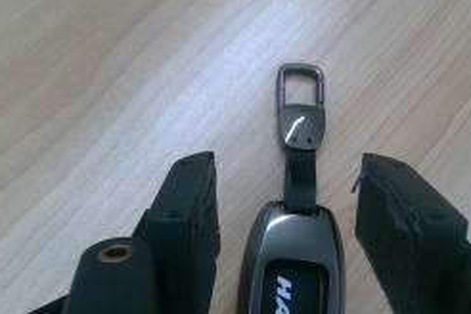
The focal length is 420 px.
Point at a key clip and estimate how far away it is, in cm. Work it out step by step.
Pixel: (303, 123)
Edges: (278, 107), (322, 107)
Size in pixels = 322 - 278 = 44 px
Physical size ~ 2.0 cm
Depth = focal length * physical size / size in pixels = 420 * 2.0 / 44 = 19.1 cm
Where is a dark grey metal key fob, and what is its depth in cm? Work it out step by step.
Pixel: (291, 280)
Edges: (248, 242), (342, 247)
Size in pixels = sqrt((342 - 248)**2 + (247 - 242)**2) = 94 px
Physical size ~ 3.7 cm
Depth = focal length * physical size / size in pixels = 420 * 3.7 / 94 = 16.5 cm
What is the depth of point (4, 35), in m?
0.184
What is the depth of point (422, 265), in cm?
7.8
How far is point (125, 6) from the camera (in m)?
0.192
